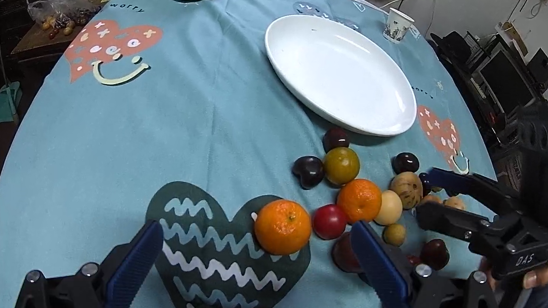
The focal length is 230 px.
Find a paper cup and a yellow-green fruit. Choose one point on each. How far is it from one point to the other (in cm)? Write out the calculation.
Paper cup: at (398, 26), depth ≈ 43.7 cm
Yellow-green fruit: at (340, 165), depth ≈ 21.1 cm
Offset in the image plane ≈ 43.1 cm
Depth offset = 43.7 - 21.1 = 22.6 cm
Straight-line distance = √(offset in the image plane² + depth offset²) = √(43.1² + 22.6²) = 48.7 cm
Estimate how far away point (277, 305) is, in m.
0.16
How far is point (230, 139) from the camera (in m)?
0.23
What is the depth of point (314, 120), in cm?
26.6
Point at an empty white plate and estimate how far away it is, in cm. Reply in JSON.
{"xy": [340, 73], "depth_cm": 32.9}
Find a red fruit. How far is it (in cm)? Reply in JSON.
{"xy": [329, 222], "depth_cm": 19.1}
